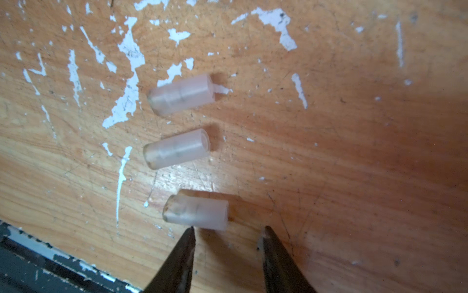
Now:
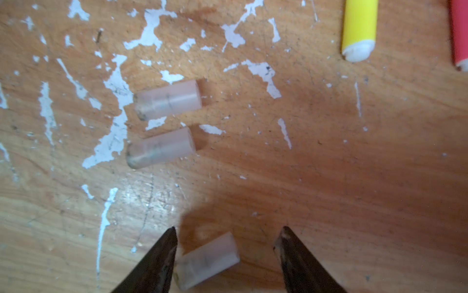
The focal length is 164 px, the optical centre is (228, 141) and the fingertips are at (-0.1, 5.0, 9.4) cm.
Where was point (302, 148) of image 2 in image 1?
[320, 107]
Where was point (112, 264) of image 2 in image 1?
[128, 215]
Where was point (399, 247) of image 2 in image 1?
[445, 231]
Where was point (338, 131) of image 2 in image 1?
[368, 86]
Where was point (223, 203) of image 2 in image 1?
[228, 166]
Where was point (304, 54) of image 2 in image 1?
out of view
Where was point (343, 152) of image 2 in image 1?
[374, 112]
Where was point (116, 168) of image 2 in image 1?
[129, 128]
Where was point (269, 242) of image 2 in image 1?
[277, 209]
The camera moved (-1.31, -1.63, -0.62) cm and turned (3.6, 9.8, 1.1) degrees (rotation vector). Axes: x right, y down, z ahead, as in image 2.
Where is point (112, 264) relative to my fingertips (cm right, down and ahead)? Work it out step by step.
Match in image 1: (128, 215)
Lens distortion: small
Without the rotation = (128, 215) rotated by (-3.6, -9.8, -1.1) degrees = (82, 242)
Shift in x = 82 - 112 = -30 px
Pixels from centre = 82 - 228 = -146 px
Depth = (focal length × move right - pixels from centre × move ahead) / shift = (164 × (-1.31) - (-146) × (-0.62)) / (-30) = (-214.84 - 90.52) / (-30) = -305.36 / (-30) = 10.2 cm
Right of the camera ≈ -7.3 cm
Down from the camera ≈ 7.2 cm
From the fingertips = (right, down, depth) - fingertips = (-7.3, 7.2, 10.2) - (-0.1, 5.0, 9.4) = (-7.2, 2.2, 0.8) cm
Between the fingers? no
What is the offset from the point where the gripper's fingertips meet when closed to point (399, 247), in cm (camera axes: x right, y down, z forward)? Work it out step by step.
Match in image 1: (445, 231)
Lens distortion: small, but non-square pixels can throw off triangulation
Estimated depth ≈ 10.3 cm
Right of the camera ≈ 10.8 cm
Down from the camera ≈ 6.2 cm
From the fingertips = (right, down, depth) - fingertips = (10.8, 6.2, 10.3) - (-0.1, 5.0, 9.4) = (10.9, 1.2, 0.9) cm
Between the fingers? no
